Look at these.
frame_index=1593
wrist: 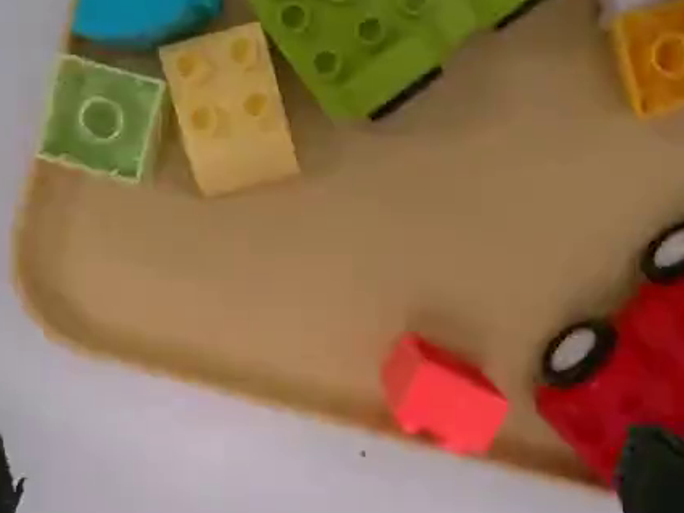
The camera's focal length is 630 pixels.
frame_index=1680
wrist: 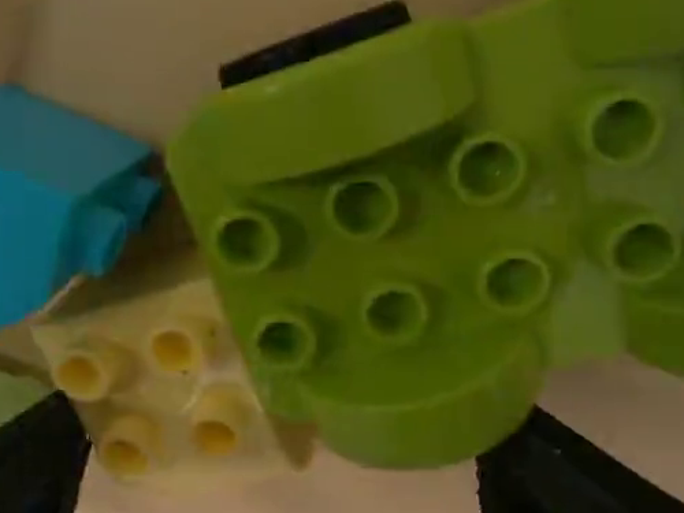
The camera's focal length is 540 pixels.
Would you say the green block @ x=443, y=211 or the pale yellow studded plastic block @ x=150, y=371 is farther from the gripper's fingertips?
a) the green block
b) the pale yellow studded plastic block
a)
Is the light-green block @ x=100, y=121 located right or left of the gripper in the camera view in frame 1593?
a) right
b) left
b)
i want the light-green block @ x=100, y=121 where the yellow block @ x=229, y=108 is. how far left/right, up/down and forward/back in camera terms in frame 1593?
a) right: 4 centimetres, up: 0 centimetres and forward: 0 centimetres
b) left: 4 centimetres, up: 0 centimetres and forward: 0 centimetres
a)
